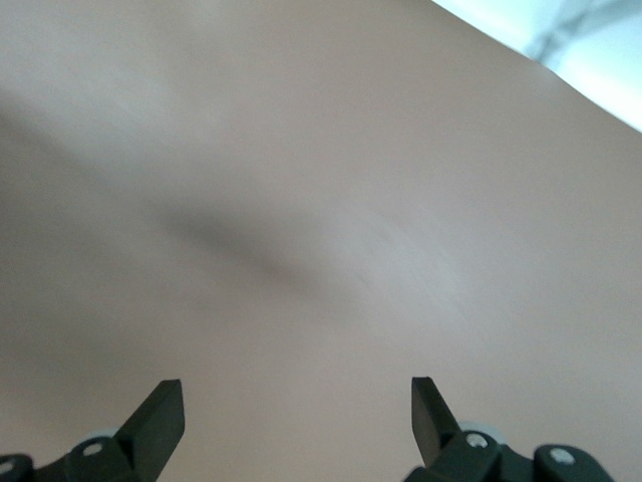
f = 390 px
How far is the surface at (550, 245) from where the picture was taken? 39.7 cm from the camera.
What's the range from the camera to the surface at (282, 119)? The depth is 39.4 cm.
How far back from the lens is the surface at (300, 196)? Depth: 39.7 cm.
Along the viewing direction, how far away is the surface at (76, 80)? 39.3 cm from the camera.
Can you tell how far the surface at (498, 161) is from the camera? It's about 39.3 cm away.
